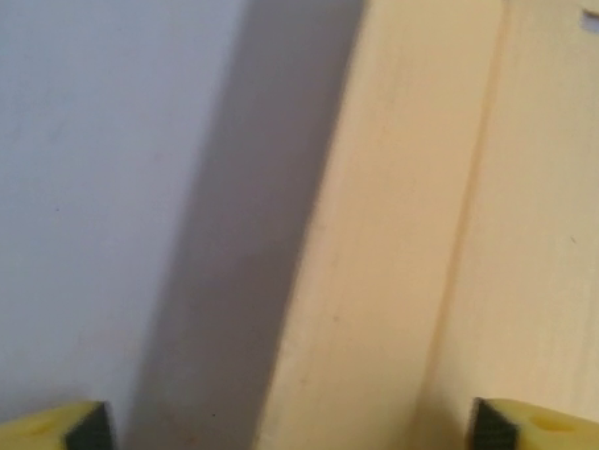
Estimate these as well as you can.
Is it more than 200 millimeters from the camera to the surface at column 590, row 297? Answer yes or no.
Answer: no
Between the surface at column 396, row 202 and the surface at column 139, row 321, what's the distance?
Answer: roughly 54 millimeters
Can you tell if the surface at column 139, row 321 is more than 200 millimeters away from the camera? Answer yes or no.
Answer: no
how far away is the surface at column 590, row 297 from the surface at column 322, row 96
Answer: roughly 69 millimeters
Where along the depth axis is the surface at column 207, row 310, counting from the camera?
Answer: roughly 100 millimeters
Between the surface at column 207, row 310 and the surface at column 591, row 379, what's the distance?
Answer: roughly 78 millimeters
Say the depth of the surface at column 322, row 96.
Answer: roughly 108 millimeters
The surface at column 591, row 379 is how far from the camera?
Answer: roughly 104 millimeters
